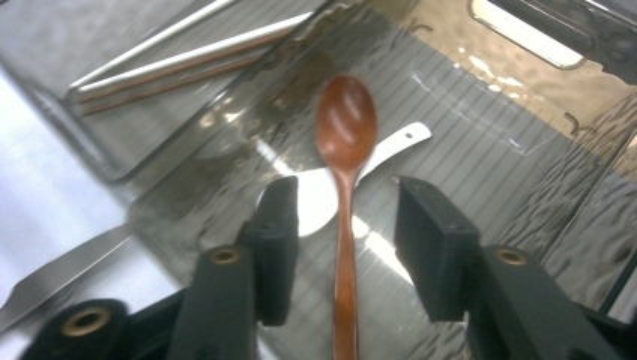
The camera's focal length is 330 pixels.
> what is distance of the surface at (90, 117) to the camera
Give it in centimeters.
25.5
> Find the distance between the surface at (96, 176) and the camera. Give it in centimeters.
24.1
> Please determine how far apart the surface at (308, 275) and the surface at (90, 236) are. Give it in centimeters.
15.5
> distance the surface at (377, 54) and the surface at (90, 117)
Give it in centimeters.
23.4
